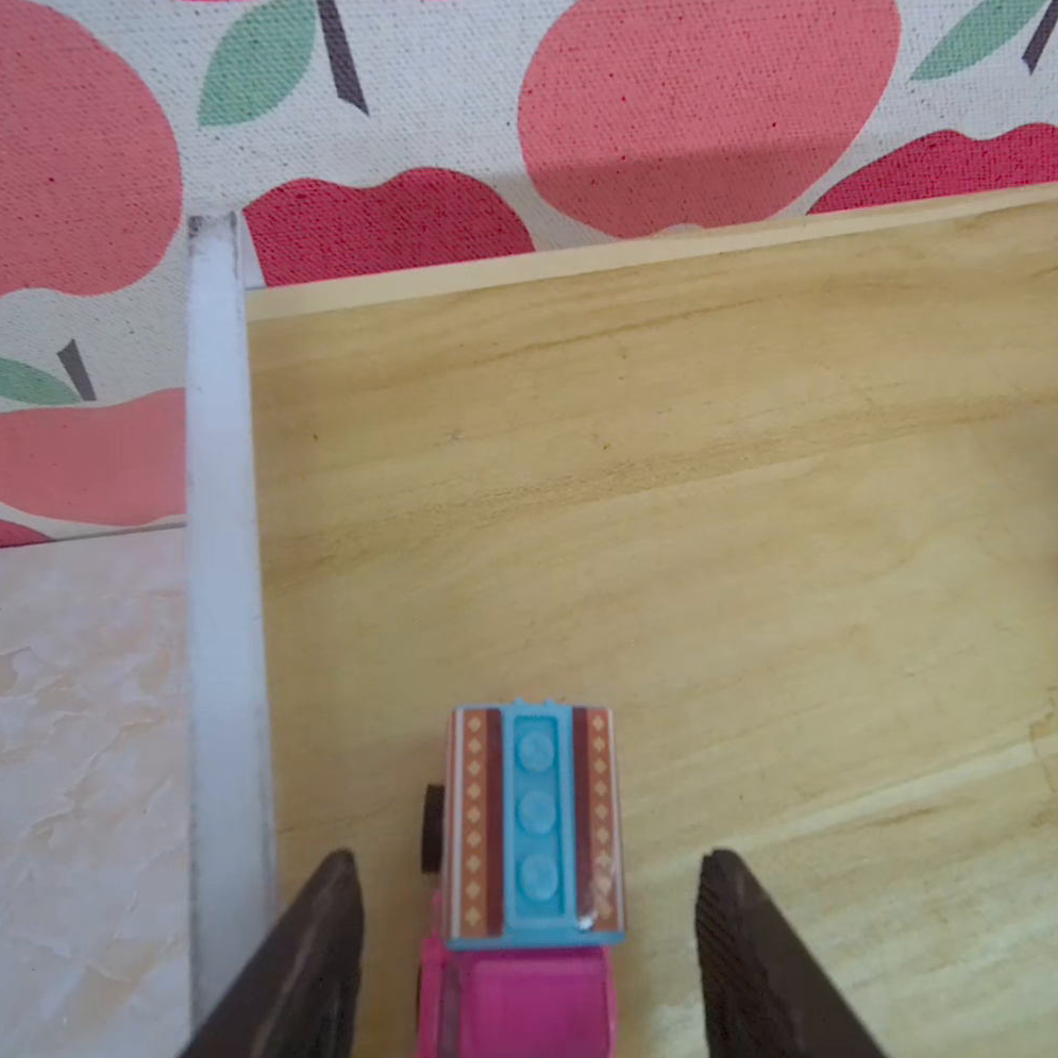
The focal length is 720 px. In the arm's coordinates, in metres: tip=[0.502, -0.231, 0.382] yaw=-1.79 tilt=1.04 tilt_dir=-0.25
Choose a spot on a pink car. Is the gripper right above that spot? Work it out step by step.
Pink car: at (529, 901)
Spot straight below the gripper: (526, 885)
Error right in the picture ≈ 0.000 m
Error up in the picture ≈ -0.002 m
Picture right, in the arm's axes = (cos(yaw), sin(yaw)) = (cos(-1.79), sin(-1.79)) = (-0.217, -0.976)
Picture up, in the arm's axes = (-sin(yaw), cos(yaw)) = (0.976, -0.217)
Move = error right × picture right + error up × picture up = 0.000 × (-0.217, -0.976) + (-0.002) × (0.976, -0.217) = (-0.002, 0.000) m
New position = tip + move = (0.502, -0.231) + (-0.002, 0.000) = (0.500, -0.231) m
Length of the move = √((-0.002)² + 0.000²) = 0.002 m
Lined up (within 0.02 m)? 0.002 < 0.02, so yes
